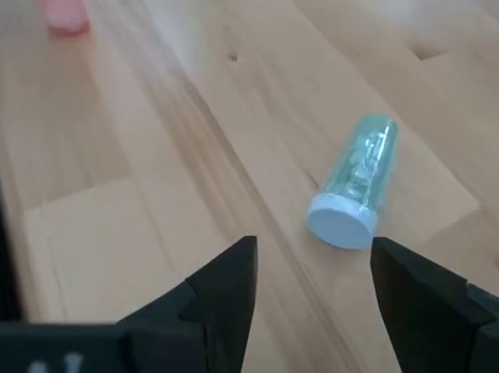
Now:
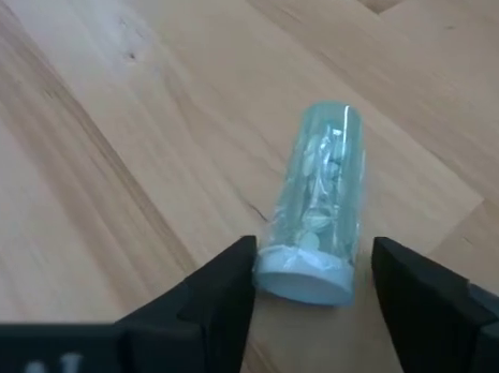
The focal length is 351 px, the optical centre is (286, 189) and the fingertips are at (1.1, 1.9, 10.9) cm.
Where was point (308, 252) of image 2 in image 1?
[347, 199]
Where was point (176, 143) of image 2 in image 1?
[260, 124]
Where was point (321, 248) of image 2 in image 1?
[357, 199]
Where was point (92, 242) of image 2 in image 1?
[199, 183]
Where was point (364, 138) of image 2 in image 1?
[397, 145]
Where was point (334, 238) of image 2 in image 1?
[366, 200]
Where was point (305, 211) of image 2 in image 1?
[347, 182]
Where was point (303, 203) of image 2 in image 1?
[346, 178]
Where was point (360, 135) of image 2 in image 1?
[395, 142]
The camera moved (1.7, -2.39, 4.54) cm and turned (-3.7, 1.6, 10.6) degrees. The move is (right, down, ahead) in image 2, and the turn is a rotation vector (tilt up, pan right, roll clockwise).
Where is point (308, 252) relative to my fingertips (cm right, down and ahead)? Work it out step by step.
In image 1: (347, 199)
Lens distortion: small
Corrected for the turn = (347, 199) rotated by (3.7, -1.6, -10.6) degrees = (336, 166)
Parallax in y = 166 − 252 = -86 px
Pixels from centre = 166 − 189 = -23 px
Depth = (focal length × move down − pixels from centre × move ahead) ÷ parallax = (351 × (-2.39) − (-23) × 4.54) ÷ (-86) = (-838.89 − (-104.42)) ÷ (-86) = -734.47 ÷ (-86) = 8.5 cm
Right of the camera = (x − centre x) × depth ÷ focal length = (308 − 286) × 8.5 ÷ 351 = 0.5 cm
Down from the camera = (y − centre y) × depth ÷ focal length = (252 − 189) × 8.5 ÷ 351 = 1.5 cm
From the fingertips = (right, down, depth) − fingertips = (0.5, 1.5, 8.5) − (1.1, 1.9, 10.9) = (-0.6, -0.4, -2.4) cm
Is that point where the fingertips would close? maybe
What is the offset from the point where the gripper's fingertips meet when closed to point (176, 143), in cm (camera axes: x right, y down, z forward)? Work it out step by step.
In image 1: (260, 124)
Lens distortion: small
Corrected for the turn = (260, 124) rotated by (3.7, -1.6, -10.6) degrees = (236, 107)
Parallax in x = 236 − 176 = 60 px
Pixels from centre = 236 − 286 = -50 px
Depth = (focal length × move right − pixels from centre × move ahead) ÷ parallax = (351 × 1.7 − (-50) × 4.54) ÷ 60 = (596.7 − (-227)) ÷ 60 = 823.7 ÷ 60 = 13.7 cm
Right of the camera = (x − centre x) × depth ÷ focal length = (176 − 286) × 13.7 ÷ 351 = -4.3 cm
Down from the camera = (y − centre y) × depth ÷ focal length = (143 − 189) × 13.7 ÷ 351 = -1.8 cm
From the fingertips = (right, down, depth) − fingertips = (-4.3, -1.8, 13.7) − (1.1, 1.9, 10.9) = (-5.4, -3.7, 2.8) cm
Is that point where the fingertips would close? no
